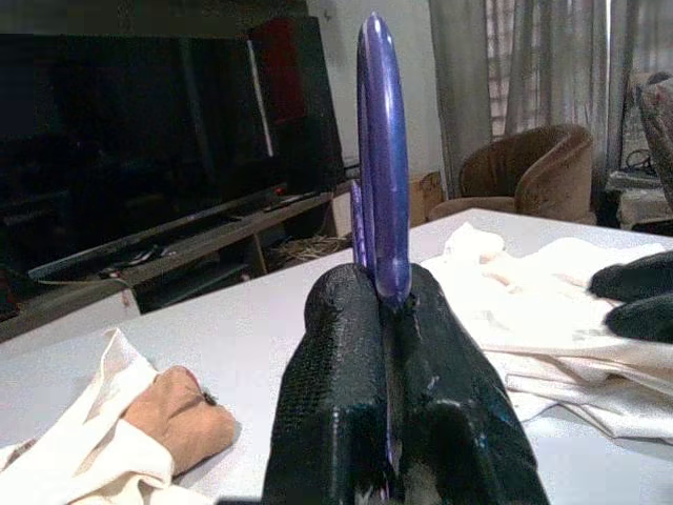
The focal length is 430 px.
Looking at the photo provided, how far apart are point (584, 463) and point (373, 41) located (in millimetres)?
294

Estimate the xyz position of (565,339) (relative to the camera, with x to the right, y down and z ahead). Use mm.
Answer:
(174, 67, 334)

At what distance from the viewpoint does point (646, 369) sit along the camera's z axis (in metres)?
0.28

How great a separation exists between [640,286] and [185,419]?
32.0cm

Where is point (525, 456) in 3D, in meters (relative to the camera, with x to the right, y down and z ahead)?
(0.025, 0.028, 0.059)

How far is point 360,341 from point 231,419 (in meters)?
0.32

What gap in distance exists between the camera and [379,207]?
74 millimetres

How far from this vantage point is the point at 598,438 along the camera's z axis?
0.28 meters

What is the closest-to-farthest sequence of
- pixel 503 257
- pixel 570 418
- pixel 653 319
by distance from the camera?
pixel 653 319, pixel 570 418, pixel 503 257

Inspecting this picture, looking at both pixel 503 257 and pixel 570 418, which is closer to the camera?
pixel 570 418

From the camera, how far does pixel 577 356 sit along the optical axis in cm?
31.5

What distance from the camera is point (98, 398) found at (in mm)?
374

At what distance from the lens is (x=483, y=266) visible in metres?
0.48

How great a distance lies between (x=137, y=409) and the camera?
13.64 inches

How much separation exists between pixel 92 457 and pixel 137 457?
0.04 metres

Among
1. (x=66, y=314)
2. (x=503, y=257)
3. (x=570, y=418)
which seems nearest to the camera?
(x=570, y=418)

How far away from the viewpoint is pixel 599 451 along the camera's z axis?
0.27m

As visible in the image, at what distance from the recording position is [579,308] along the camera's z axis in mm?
376

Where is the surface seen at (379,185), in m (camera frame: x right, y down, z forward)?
(0.007, -0.012, 0.075)

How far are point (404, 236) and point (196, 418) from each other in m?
0.31

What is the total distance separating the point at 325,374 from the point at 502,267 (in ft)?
1.44

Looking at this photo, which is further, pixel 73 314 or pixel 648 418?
pixel 73 314

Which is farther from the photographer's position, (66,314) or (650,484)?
(66,314)
